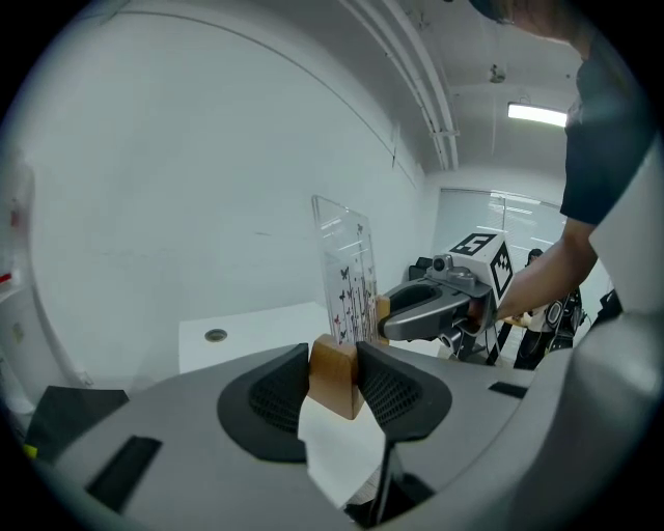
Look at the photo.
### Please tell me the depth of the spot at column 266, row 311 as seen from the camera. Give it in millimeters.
612 mm from the camera.

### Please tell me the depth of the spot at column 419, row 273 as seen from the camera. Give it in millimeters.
2257 mm from the camera.

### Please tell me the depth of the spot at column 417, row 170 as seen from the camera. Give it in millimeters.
2052 mm from the camera.

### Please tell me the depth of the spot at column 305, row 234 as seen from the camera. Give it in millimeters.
903 mm from the camera.

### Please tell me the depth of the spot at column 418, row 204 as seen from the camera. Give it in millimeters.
2211 mm from the camera.

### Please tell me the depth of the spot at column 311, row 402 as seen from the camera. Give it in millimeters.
266 mm from the camera.

